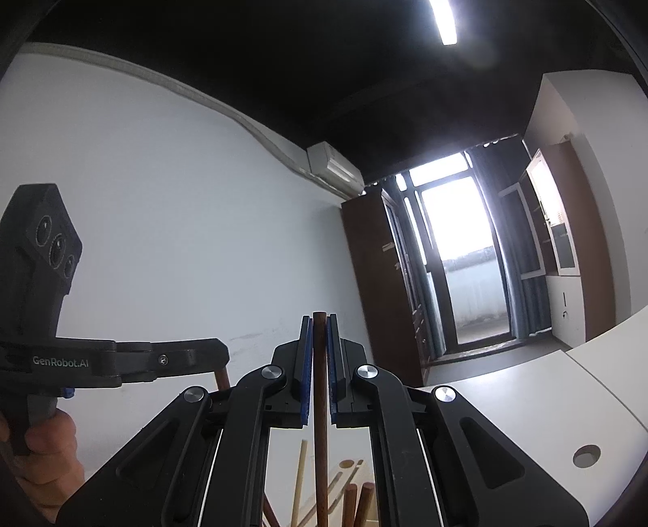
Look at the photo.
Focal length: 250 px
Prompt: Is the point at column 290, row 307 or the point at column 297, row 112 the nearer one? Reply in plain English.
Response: The point at column 290, row 307 is nearer.

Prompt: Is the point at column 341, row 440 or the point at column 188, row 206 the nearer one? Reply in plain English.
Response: The point at column 341, row 440 is nearer.

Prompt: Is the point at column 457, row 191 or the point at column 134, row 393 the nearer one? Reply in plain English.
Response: The point at column 134, row 393 is nearer.

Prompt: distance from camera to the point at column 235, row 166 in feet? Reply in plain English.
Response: Looks like 4.1 ft.

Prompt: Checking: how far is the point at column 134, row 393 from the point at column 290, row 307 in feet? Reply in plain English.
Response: Close to 3.1 ft.

